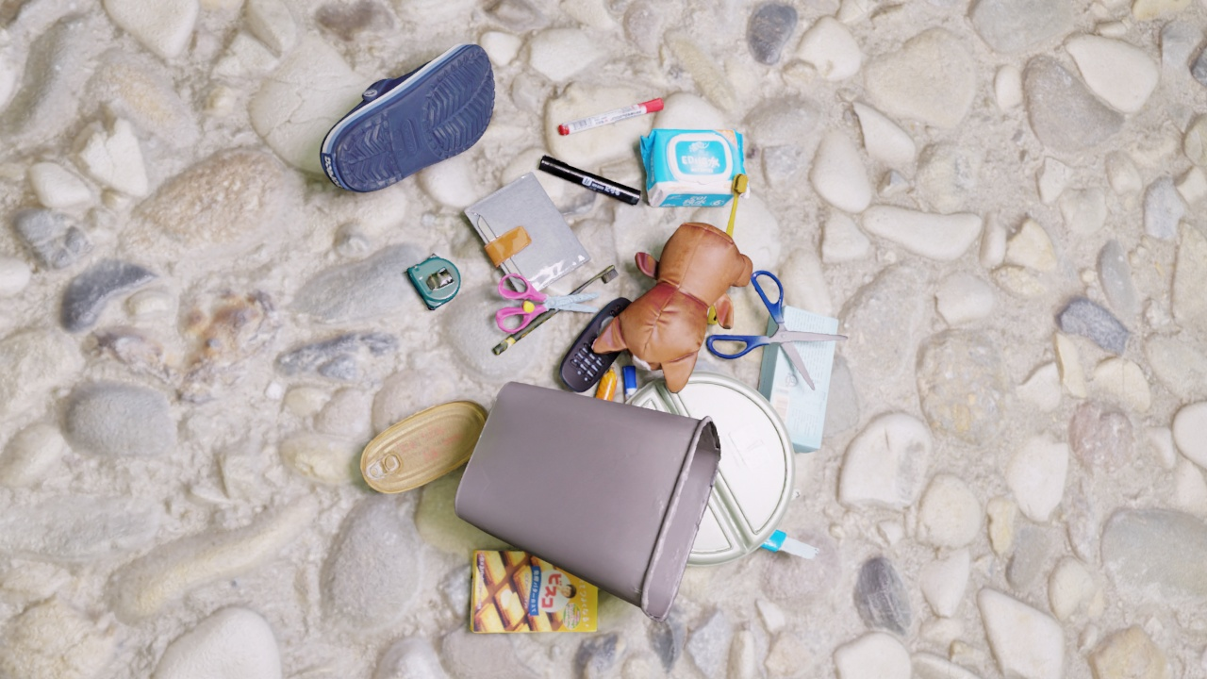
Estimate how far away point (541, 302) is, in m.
1.008
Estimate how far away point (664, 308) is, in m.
0.958
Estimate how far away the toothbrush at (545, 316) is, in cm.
103.8
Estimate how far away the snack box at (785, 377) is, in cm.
108.2
